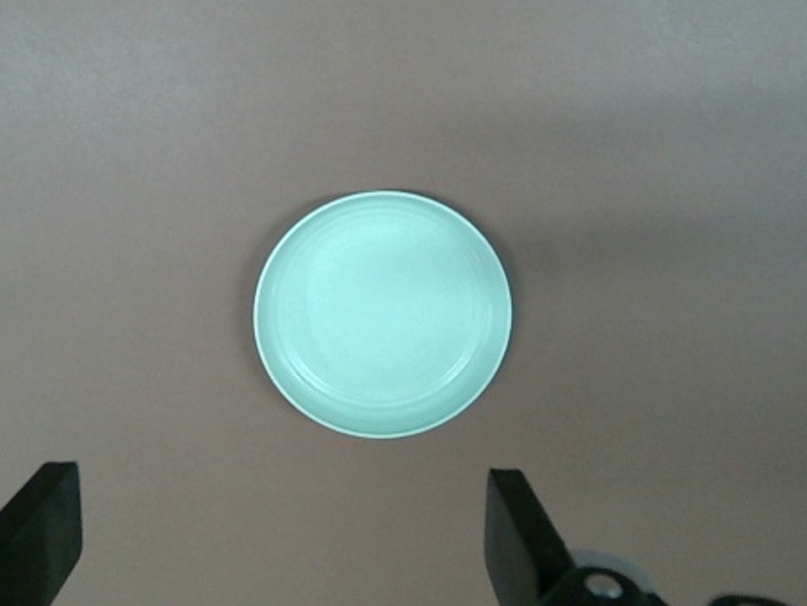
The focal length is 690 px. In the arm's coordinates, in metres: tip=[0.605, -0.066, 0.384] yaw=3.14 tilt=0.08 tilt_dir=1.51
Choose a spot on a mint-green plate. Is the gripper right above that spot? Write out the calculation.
Mint-green plate: at (383, 300)
Where the gripper would land: (317, 237)
Error right in the picture ≈ 0.052 m
Error up in the picture ≈ -0.053 m
Picture right, in the arm's axes = (cos(yaw), sin(yaw)) = (cos(3.14), sin(3.14)) = (-1.000, 0.002)
Picture up, in the arm's axes = (-sin(yaw), cos(yaw)) = (-0.002, -1.000)
Move = error right · picture right + error up · picture up = 0.052 · (-1.000, 0.002) + (-0.053) · (-0.002, -1.000) = (-0.052, 0.053) m
Target = tip + move = (0.605, -0.066) + (-0.052, 0.053) = (0.553, -0.013) m
Distance to move = √((-0.052)² + 0.053²) = 0.074 m
Lined up (within 0.02 m)? 0.074 ≥ 0.02, so no
